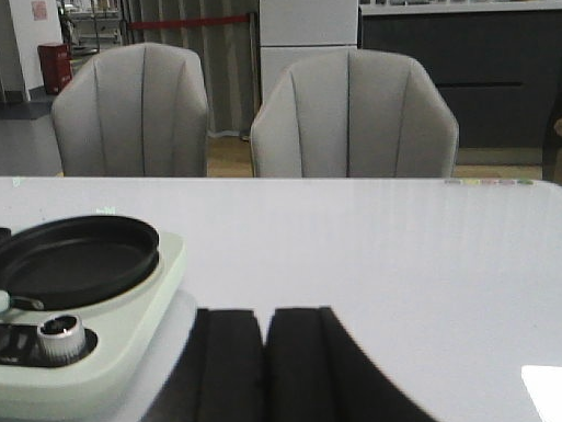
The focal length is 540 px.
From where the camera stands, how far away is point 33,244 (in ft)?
1.825

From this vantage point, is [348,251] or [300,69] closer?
[348,251]

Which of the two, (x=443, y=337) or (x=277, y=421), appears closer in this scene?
(x=277, y=421)

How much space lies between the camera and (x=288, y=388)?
0.089 metres

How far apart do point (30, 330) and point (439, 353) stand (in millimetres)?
349

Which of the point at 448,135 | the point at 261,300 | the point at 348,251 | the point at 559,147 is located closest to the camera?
the point at 261,300

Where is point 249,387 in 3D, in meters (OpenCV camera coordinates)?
(-0.005, 0.028, 0.087)

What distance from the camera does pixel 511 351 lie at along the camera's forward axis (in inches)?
19.48

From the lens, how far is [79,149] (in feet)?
5.290

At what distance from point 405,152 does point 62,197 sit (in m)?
0.792

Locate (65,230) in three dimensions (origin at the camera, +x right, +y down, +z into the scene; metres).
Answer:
(-0.234, 0.021, 0.576)

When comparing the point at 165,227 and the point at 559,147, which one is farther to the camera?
the point at 559,147

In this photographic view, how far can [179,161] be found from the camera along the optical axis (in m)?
1.614

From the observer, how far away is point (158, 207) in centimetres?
82.8

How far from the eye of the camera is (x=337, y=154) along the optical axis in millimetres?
1361

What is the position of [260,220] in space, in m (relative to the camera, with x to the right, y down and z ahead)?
(-0.030, 0.014, 0.773)

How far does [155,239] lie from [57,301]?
12.1cm

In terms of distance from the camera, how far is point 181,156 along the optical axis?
1.600m

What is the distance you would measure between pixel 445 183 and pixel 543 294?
1.135 ft

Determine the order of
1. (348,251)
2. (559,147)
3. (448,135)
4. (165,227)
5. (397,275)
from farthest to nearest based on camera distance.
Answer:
(559,147)
(448,135)
(165,227)
(348,251)
(397,275)

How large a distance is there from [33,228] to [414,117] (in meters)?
0.948

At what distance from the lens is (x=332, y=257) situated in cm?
67.0

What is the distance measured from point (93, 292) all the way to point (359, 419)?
0.421 m
